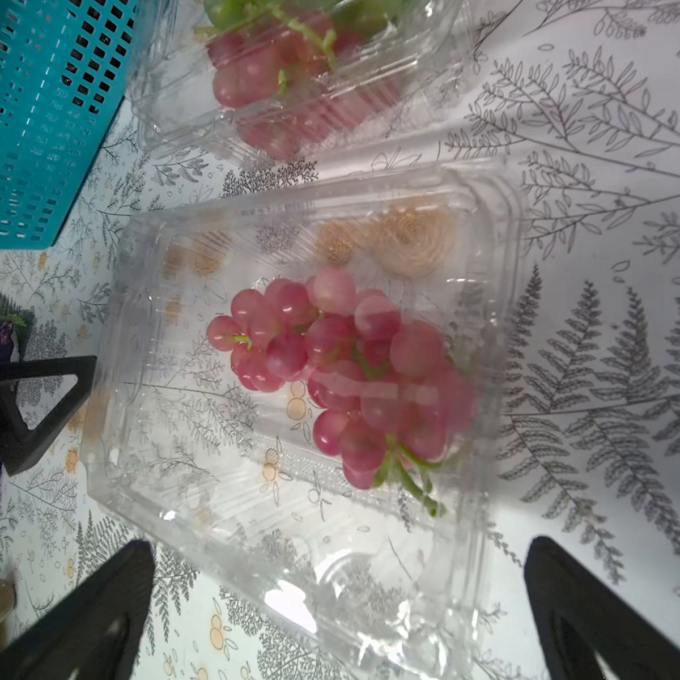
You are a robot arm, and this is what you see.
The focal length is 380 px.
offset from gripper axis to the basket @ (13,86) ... 25.1 cm to the left, 12.2 cm up
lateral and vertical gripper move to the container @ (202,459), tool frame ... 8.4 cm to the left, 8.0 cm down
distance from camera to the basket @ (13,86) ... 29.4 cm
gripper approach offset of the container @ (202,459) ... 12.1 cm
